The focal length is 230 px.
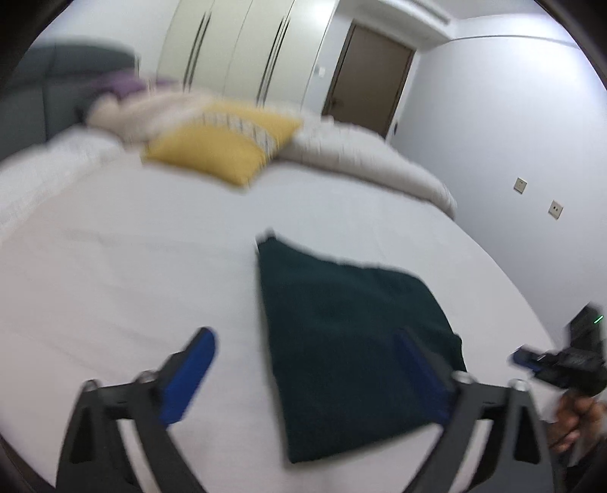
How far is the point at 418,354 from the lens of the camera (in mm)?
88

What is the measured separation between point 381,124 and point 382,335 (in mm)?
2968

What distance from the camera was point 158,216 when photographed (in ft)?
1.303

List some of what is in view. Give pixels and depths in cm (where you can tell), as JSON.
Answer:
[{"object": "cream duvet", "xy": [364, 159], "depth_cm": 86.6}, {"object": "grey headboard", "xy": [41, 87]}, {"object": "yellow cushion", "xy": [224, 144], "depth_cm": 59.2}, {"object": "dark green folded garment", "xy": [353, 341], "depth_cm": 23.2}, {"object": "white bed sheet", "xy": [132, 273], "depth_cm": 27.3}, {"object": "brown door", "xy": [368, 72], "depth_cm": 197.2}]

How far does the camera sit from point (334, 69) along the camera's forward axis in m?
1.973

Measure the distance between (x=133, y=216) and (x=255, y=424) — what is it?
441mm

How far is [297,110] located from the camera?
1.040 m

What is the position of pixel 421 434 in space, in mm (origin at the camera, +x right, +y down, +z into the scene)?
(135, 198, 184)

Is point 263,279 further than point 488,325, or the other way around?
point 488,325

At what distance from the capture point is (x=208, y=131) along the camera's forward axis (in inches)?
23.43

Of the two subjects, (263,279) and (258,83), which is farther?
(258,83)

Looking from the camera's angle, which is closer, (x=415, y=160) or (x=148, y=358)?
(x=148, y=358)

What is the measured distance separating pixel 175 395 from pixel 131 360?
186 millimetres

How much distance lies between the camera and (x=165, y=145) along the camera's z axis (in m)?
0.586

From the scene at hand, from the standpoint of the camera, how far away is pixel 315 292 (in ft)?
0.910

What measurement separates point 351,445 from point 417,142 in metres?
2.653

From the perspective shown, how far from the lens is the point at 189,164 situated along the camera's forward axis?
585mm

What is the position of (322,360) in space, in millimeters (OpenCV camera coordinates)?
(18, 95, 209)
